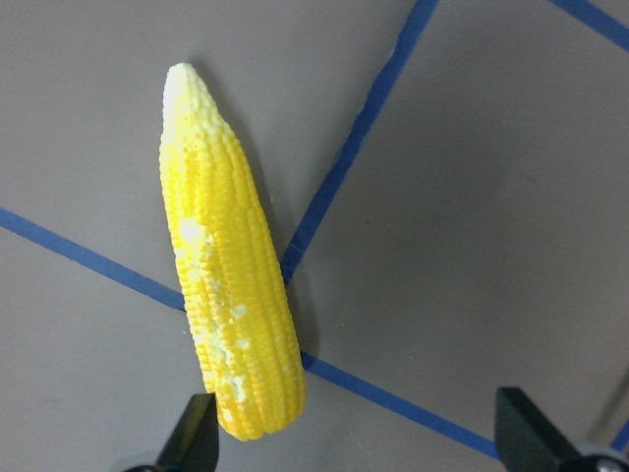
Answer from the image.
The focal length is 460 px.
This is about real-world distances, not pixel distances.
The direct distance between the point at (598,206) and the point at (446,88) works out to 4.3 inches.
The direct distance between the point at (251,71) and the point at (508,192) works out to 6.1 inches.
The direct distance between the point at (511,106) and the point at (78,283) works out to 10.1 inches.
The photo places the point at (598,206) at a depth of 10.1 inches.
Of the point at (492,457) and the point at (446,88), the one sitting further away is the point at (492,457).
The point at (78,283) sits 10.1 inches from the camera.
The scene depth at the point at (508,192) is 10.0 inches.
The range from the camera to the point at (251,71) is 9.3 inches.
